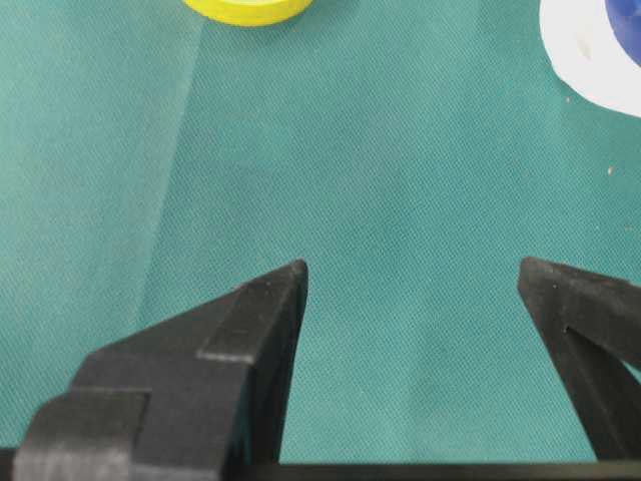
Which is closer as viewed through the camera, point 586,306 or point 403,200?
point 586,306

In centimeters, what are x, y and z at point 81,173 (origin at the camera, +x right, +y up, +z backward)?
(-8.6, 2.8, -23.8)

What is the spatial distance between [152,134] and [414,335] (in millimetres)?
125

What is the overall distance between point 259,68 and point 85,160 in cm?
7.5

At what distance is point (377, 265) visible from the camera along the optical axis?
0.25 meters

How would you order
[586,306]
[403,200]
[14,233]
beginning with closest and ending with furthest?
1. [586,306]
2. [14,233]
3. [403,200]

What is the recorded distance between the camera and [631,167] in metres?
0.27

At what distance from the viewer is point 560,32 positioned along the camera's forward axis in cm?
22.6

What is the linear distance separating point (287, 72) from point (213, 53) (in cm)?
2.9

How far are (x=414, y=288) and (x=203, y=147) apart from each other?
9.7cm

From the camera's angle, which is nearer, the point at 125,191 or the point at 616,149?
the point at 125,191

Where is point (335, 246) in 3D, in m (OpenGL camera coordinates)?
(0.007, 0.002, -0.250)

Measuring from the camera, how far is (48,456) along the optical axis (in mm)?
68

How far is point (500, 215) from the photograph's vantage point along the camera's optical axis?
0.26m

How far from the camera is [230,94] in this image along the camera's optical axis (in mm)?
251

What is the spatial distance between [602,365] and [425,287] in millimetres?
124

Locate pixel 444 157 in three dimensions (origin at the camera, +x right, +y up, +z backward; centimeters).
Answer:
(5.1, 3.7, -26.1)

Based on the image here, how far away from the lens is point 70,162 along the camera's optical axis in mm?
238

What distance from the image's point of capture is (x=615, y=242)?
0.882 feet

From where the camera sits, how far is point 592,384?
0.13m

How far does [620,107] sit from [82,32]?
0.20m

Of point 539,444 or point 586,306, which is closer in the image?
point 586,306

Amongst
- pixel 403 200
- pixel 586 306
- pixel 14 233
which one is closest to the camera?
pixel 586 306
